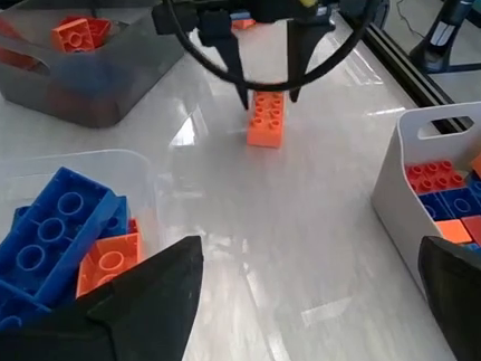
Prompt: Camera's view: is rightward or leftward the way to push the red block at x=480, y=231 so it ends up touching the blue block at x=34, y=260?
Response: Leftward.

Prompt: For an observer way out past the blue block at x=34, y=260 and the orange block at x=265, y=136, facing the camera, which would be the background object, the blue block at x=34, y=260 or the orange block at x=265, y=136?
Response: The blue block.

Prompt: When painting this scene from back to front, would the red block at x=480, y=231 be painted before the blue block at x=34, y=260?
Response: Yes.

Prompt: If this photo were flipped top to bottom, would the blue block at x=34, y=260 appear to the left or right of the red block at x=480, y=231?
Response: Left.

Prompt: Were the photo printed and hung upside down on a wall, which of the blue block at x=34, y=260 or the orange block at x=265, y=136 would be seen nearer the floor?
Response: The orange block.

